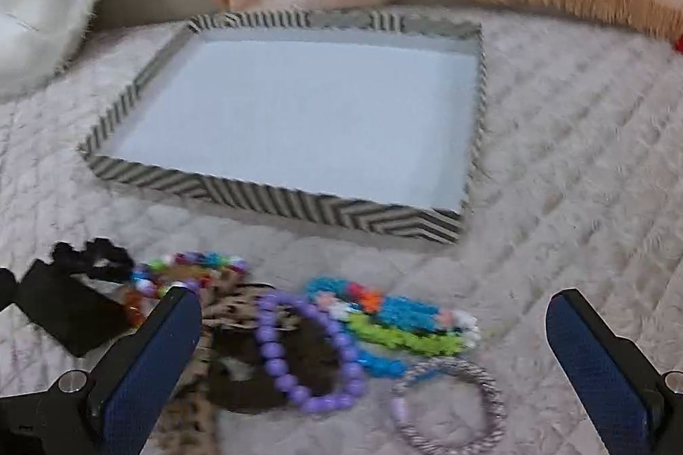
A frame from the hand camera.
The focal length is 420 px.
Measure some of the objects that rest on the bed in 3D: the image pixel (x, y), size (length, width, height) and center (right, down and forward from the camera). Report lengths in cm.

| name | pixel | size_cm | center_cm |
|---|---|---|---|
| striped shallow box | [434, 225] | [32.7, 25.0, 3.3] | [-4.3, -11.7, 34.7] |
| black scrunchie | [100, 259] | [6.2, 3.7, 3.4] | [-18.0, 2.8, 26.9] |

